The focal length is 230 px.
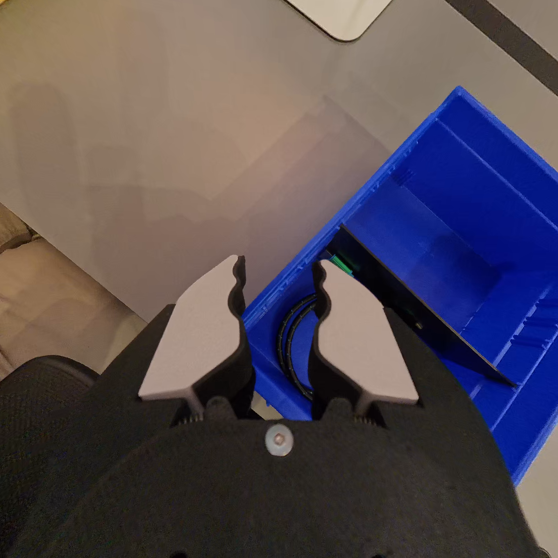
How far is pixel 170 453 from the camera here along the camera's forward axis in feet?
0.154

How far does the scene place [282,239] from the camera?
0.881 feet

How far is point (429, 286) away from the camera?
0.275 metres

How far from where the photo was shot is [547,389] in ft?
0.583

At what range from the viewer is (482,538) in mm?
38

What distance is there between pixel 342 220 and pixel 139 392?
0.162 m

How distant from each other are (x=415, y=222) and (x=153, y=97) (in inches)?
13.47

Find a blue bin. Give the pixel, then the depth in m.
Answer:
(468, 210), 0.254 m

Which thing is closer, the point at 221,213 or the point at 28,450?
the point at 28,450

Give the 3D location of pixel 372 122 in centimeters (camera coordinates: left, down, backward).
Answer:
(-11.7, -19.7, -29.4)

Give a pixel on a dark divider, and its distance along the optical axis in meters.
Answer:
[422,305], 0.201 meters

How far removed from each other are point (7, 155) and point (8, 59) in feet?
0.374

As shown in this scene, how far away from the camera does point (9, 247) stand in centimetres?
32.2

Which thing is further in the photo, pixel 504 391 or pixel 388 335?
pixel 504 391

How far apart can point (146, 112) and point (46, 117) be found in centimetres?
10.5

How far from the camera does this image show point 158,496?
0.041 meters

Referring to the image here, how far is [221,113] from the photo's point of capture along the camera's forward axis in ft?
0.911

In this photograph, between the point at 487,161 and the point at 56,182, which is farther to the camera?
the point at 56,182

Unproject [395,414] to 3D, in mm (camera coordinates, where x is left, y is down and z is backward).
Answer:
(-29, 34, -58)
